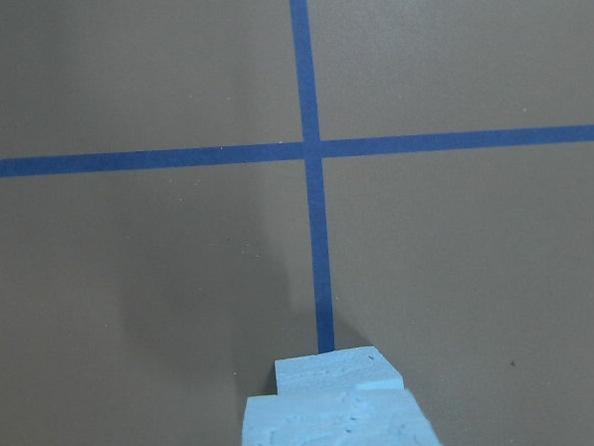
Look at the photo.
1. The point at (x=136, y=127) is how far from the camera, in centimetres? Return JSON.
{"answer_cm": 25.9}
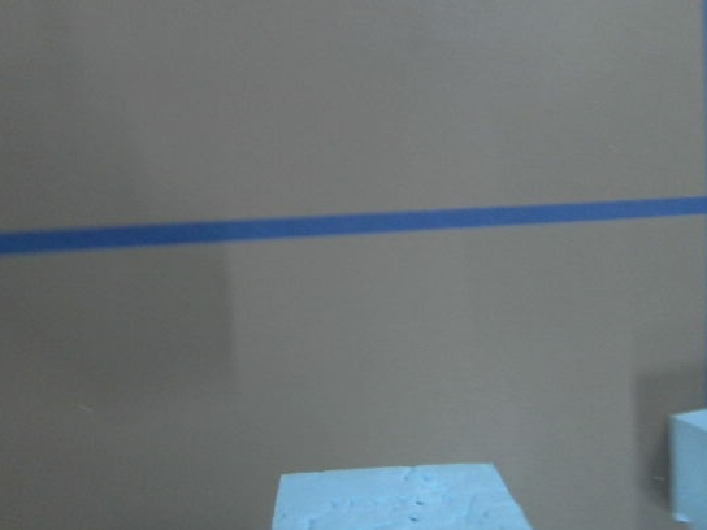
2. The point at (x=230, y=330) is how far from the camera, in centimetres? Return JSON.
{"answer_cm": 28.3}
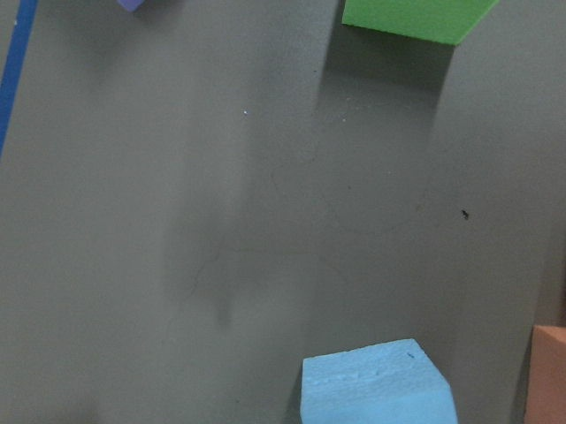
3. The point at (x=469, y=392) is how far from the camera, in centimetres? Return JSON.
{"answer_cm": 21.1}
